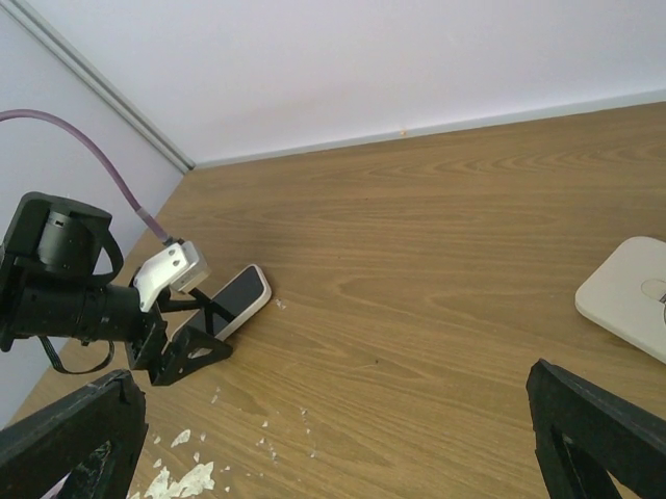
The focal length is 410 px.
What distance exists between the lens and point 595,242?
322mm

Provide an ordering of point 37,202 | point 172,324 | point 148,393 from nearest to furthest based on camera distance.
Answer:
point 37,202, point 148,393, point 172,324

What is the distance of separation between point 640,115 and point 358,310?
0.316m

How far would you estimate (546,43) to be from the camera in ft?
1.298

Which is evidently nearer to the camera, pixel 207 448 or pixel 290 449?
pixel 290 449

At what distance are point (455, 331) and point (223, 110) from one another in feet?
1.847

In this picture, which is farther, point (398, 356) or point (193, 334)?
point (193, 334)

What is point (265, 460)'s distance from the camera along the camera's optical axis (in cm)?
36.4

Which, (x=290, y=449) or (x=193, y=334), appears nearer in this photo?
(x=290, y=449)

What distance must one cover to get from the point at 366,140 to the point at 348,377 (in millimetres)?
354

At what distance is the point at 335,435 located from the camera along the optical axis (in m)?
0.343

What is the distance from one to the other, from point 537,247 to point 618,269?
6.6 centimetres

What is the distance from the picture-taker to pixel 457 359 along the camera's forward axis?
32.7 cm

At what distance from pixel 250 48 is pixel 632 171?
1.566 feet

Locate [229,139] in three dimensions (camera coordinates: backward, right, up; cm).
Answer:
(-77.4, -20.0, 21.2)

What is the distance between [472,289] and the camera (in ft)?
1.166

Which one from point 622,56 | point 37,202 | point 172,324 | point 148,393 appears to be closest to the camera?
point 37,202

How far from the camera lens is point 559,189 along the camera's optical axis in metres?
0.368

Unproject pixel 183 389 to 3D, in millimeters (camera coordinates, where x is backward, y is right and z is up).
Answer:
(-476, -177, -162)

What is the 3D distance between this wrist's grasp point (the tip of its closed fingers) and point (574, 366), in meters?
0.252

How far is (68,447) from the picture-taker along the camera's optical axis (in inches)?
2.70

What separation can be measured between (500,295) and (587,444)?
280 millimetres

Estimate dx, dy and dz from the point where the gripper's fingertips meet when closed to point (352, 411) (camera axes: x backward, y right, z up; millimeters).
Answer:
(-252, 15, -104)

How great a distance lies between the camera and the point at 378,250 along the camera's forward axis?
0.443 m

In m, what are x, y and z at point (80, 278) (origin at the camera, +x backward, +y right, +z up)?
(-0.369, -0.232, -0.025)

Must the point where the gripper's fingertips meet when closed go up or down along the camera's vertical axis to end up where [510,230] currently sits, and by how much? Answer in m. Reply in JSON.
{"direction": "up", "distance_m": 0.052}

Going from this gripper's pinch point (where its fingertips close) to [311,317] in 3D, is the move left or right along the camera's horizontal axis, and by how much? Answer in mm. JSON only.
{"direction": "left", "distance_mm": 25}
